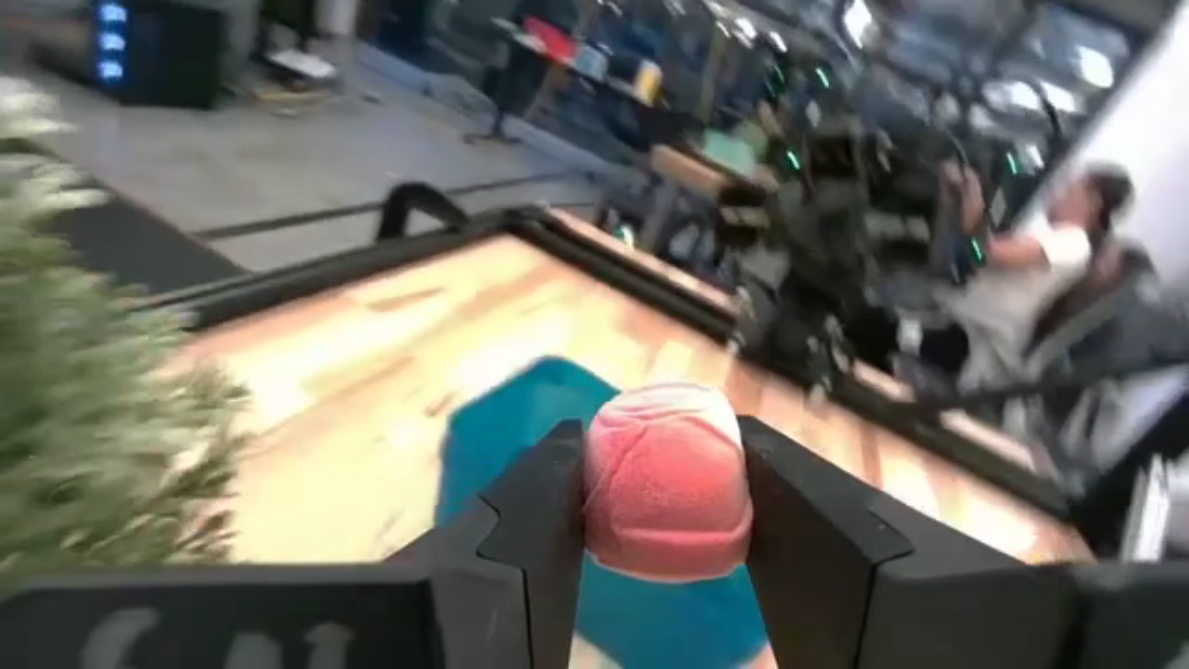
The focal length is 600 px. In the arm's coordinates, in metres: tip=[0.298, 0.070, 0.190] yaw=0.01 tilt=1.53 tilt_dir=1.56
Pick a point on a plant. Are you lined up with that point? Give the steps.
Plant: pixel (117, 437)
Going straight down, the gripper lands: below the picture
Gap right in the picture ~ -0.092 m
Gap up in the picture ~ 0.001 m
Picture right, in the arm's axes = (cos(yaw), sin(yaw)) = (cos(0.01), sin(0.01)) = (1.000, 0.010)
Picture up, in the arm's axes = (-sin(yaw), cos(yaw)) = (-0.010, 1.000)
Move = gap right * picture right + gap up * picture up = -0.092 * (1.000, 0.010) + 0.001 * (-0.010, 1.000) = (-0.092, 0.000) m
Target = tip + move = (0.298, 0.070) + (-0.092, 0.000) = (0.206, 0.070) m
Distance to move = sqrt((-0.092)**2 + 0.000**2) = 0.092 m
Lined up (within 0.02 m)? 0.092 >= 0.02, so no
